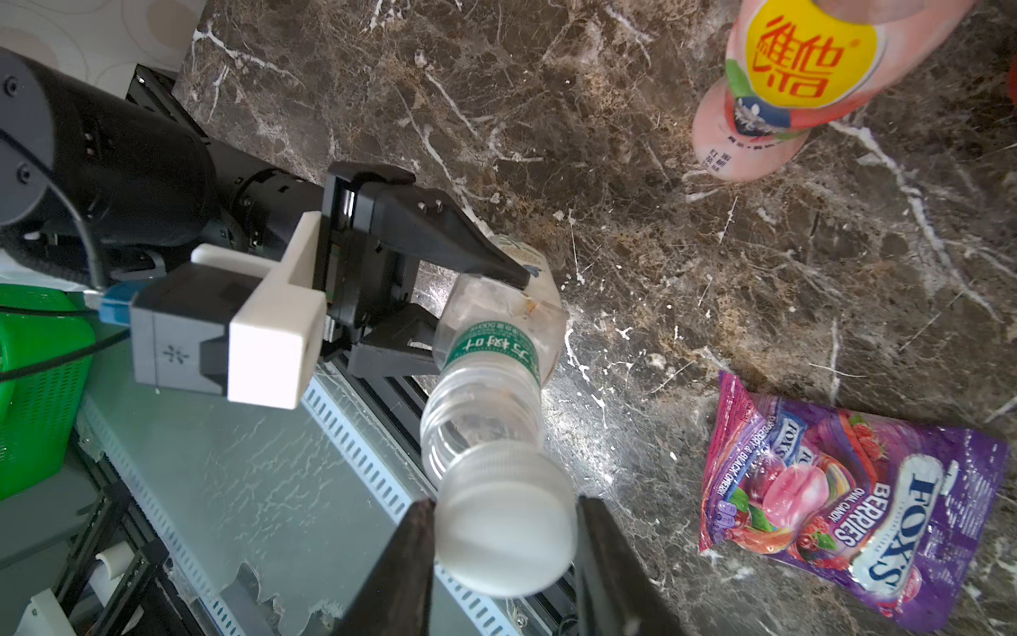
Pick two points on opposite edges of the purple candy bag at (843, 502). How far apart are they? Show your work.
Physical size ≈ 12.1 cm
Opposite edges: (826, 579), (864, 413)
Apparent size = √((864 - 826)² + (579 - 413)²) = 170 px
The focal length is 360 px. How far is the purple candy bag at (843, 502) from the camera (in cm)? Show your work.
Distance = focal length · physical size / apparent size = 360 · 12.1 / 170 = 25.6 cm
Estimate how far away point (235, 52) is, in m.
0.42
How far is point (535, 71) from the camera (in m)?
0.32
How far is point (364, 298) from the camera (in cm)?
18.8
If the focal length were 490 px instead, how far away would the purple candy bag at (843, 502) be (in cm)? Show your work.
Distance = focal length · physical size / apparent size = 490 · 12.1 / 170 = 34.9 cm
